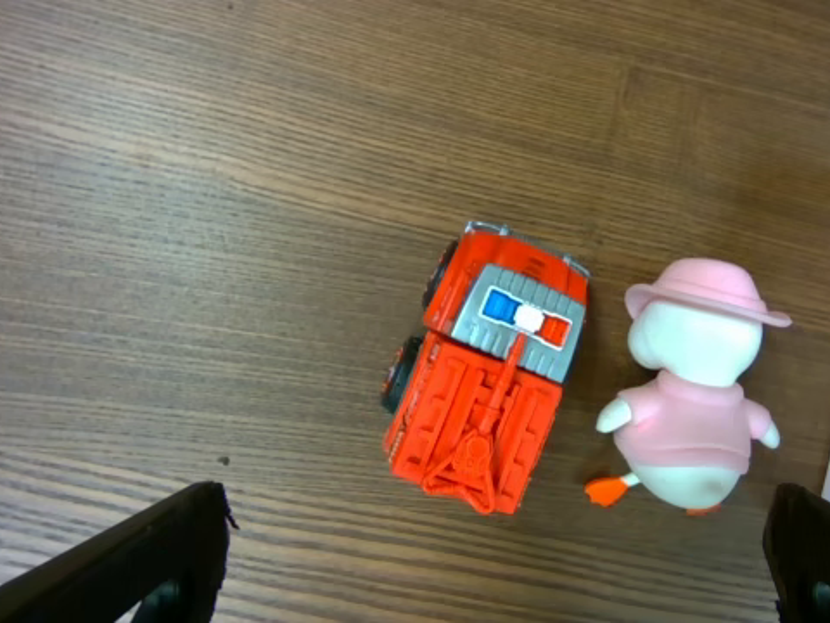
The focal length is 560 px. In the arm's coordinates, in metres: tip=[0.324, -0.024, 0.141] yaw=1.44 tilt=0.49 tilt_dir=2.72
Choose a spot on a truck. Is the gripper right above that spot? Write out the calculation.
Truck: pixel (471, 395)
Spot straight below the gripper: (455, 420)
Gap right in the image ≈ 0.004 m
Gap up in the image ≈ 0.009 m
Image right, in the arm's axes = (cos(yaw), sin(yaw)) = (cos(1.44), sin(1.44)) = (0.130, 0.991)
Image up, in the arm's axes = (-sin(yaw), cos(yaw)) = (-0.991, 0.130)
Move = gap right · image right + gap up · image up = 0.004 · (0.130, 0.991) + 0.009 · (-0.991, 0.130) = (-0.008, 0.005) m
Goal = tip + move = (0.324, -0.024) + (-0.008, 0.005) = (0.316, -0.019) m
Distance to move = √((-0.008)² + 0.005²) = 0.009 m
Lined up (within 0.02 m)? 0.009 < 0.02, so yes
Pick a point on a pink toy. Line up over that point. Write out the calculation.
Pink toy: pixel (685, 423)
Spot straight below the gripper: (455, 420)
Gap right in the image ≈ 0.092 m
Gap up in the image ≈ -0.007 m
Image right, in the arm's axes = (cos(yaw), sin(yaw)) = (cos(1.44), sin(1.44)) = (0.130, 0.991)
Image up, in the arm's axes = (-sin(yaw), cos(yaw)) = (-0.991, 0.130)
Move = gap right · image right + gap up · image up = 0.092 · (0.130, 0.991) + (-0.007) · (-0.991, 0.130) = (0.019, 0.090) m
Goal = tip + move = (0.324, -0.024) + (0.019, 0.090) = (0.343, 0.066) m
Distance to move = √(0.019² + 0.090²) = 0.092 m
Lined up before moving (within 0.02 m)? 0.092 ≥ 0.02, so no
